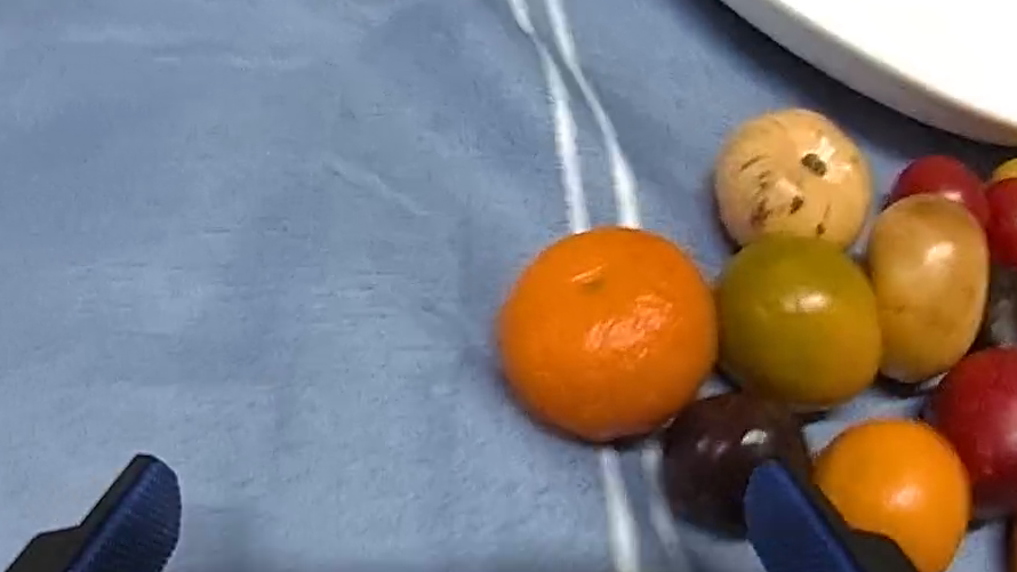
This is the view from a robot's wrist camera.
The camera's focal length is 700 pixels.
(1) With the orange at pixel (609, 320) as the goal, is the required motion of the tan fruit at pixel (787, 170) to the left or to the right in the image?
Solution: Left.
(2) The orange at pixel (609, 320) wider than 0.9 inches? Return a boolean.
Solution: True
(3) To be placed on the orange at pixel (609, 320), does the tan fruit at pixel (787, 170) have to go down or up in the frame?
Solution: Down.
